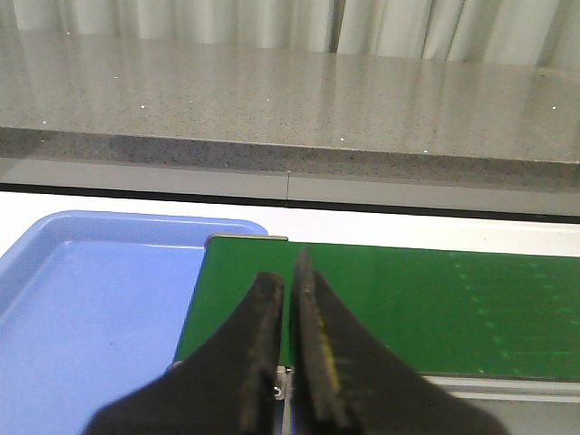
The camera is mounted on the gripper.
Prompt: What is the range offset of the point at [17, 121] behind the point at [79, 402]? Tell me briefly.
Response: By about 0.244 m.

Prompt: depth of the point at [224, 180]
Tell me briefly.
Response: 0.605 m, roughly.

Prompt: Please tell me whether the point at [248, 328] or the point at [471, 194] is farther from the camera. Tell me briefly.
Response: Looks like the point at [471, 194].

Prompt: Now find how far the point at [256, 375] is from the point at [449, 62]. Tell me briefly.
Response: Estimated: 1.127 m.

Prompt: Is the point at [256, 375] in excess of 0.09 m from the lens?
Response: no

